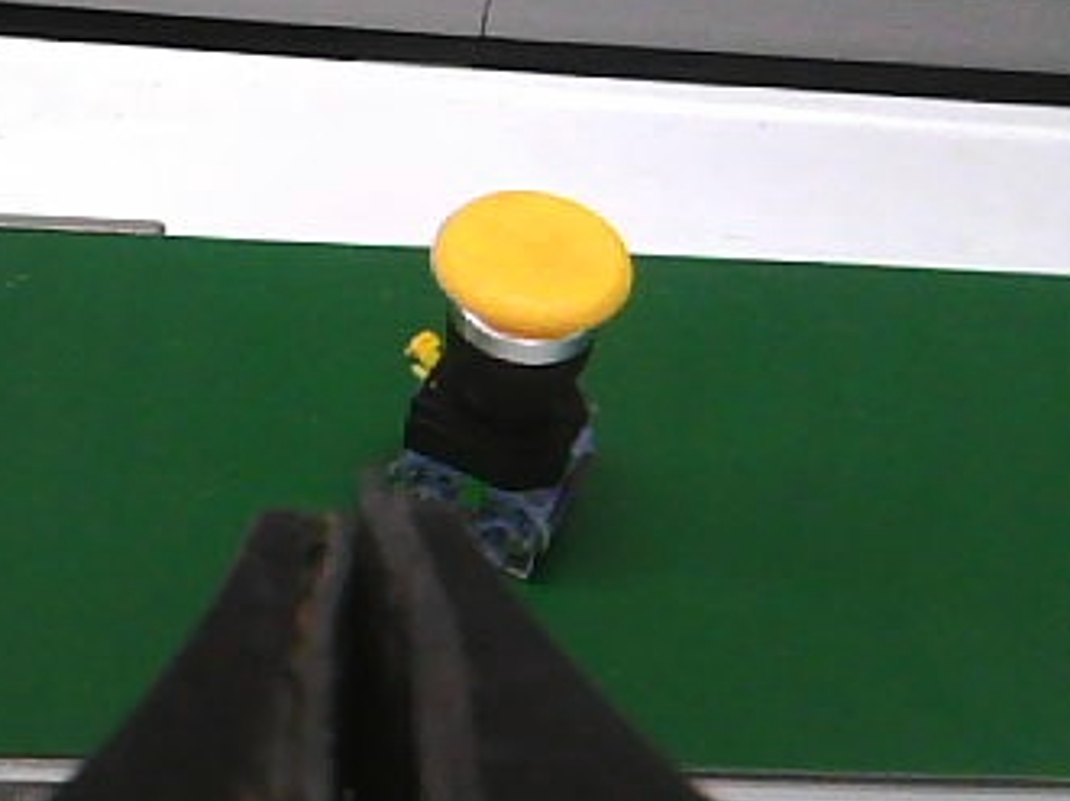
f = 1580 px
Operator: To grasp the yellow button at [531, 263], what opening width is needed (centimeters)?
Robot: The span of the yellow button at [531, 263] from edge to edge is 3.6 centimeters.
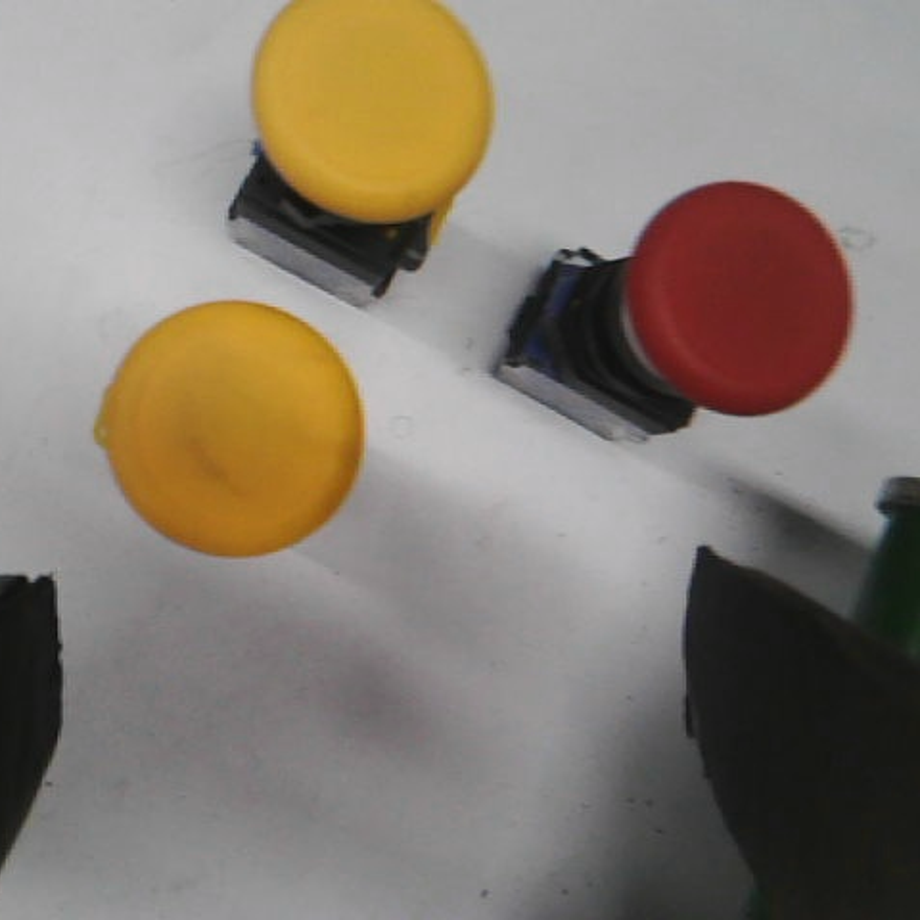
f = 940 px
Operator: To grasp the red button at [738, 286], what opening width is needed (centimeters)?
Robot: The span of the red button at [738, 286] from edge to edge is 3.9 centimeters.
